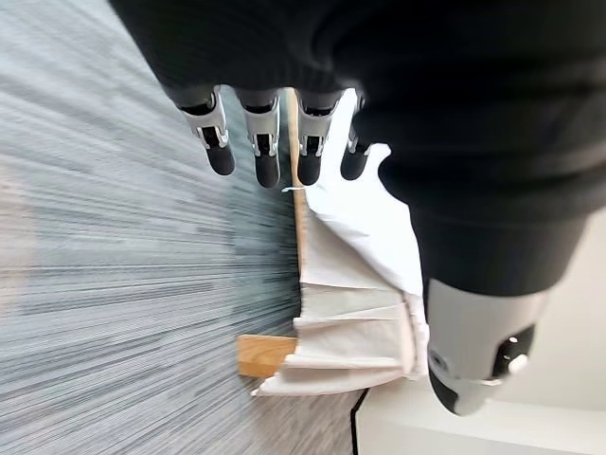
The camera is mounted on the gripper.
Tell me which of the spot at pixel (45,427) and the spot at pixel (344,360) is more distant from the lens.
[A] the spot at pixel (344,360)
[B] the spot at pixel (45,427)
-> [A] the spot at pixel (344,360)
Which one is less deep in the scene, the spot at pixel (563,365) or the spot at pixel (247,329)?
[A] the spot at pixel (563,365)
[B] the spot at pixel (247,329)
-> [B] the spot at pixel (247,329)
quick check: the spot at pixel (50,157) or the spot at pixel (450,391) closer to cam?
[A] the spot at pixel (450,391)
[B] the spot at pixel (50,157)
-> [A] the spot at pixel (450,391)
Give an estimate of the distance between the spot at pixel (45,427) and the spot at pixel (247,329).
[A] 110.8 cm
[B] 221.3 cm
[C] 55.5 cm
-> [C] 55.5 cm
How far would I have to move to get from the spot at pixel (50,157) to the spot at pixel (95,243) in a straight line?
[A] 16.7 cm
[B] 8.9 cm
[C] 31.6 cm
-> [A] 16.7 cm
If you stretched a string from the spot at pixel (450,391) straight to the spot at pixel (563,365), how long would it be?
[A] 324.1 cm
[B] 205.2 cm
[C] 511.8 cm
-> [B] 205.2 cm
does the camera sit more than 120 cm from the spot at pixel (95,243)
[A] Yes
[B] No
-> [B] No
